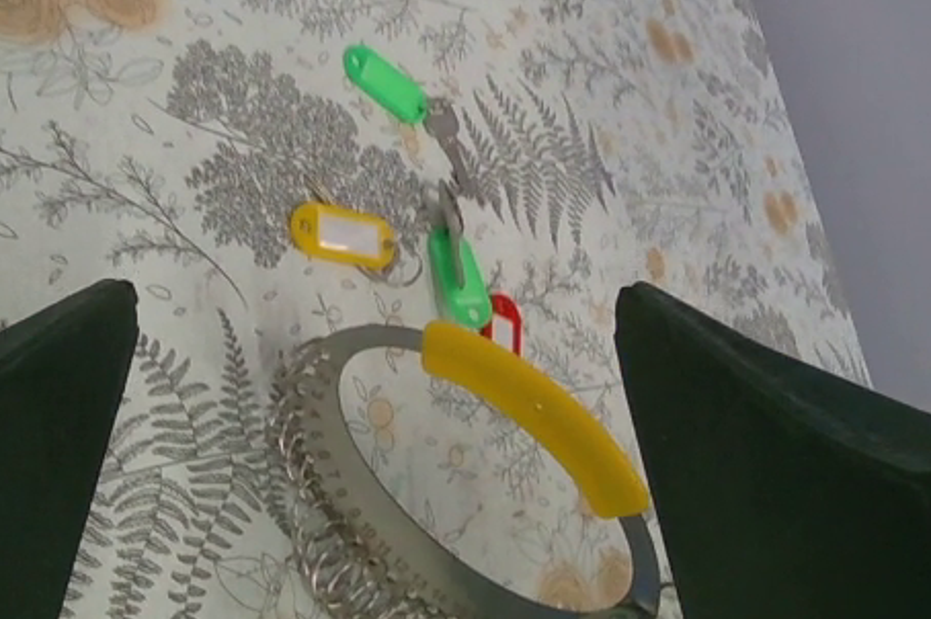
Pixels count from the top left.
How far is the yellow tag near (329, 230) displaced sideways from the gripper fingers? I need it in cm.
left 2.0 centimeters
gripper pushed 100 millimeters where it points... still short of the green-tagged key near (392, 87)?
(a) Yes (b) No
(a) Yes
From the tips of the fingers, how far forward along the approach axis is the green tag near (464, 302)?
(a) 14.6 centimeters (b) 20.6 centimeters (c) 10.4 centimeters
(c) 10.4 centimeters
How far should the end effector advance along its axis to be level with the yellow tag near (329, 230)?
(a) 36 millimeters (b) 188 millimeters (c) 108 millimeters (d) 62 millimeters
(c) 108 millimeters
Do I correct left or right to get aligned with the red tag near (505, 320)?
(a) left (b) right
(b) right
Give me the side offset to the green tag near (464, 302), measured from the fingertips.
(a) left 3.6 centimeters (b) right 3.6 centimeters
(b) right 3.6 centimeters
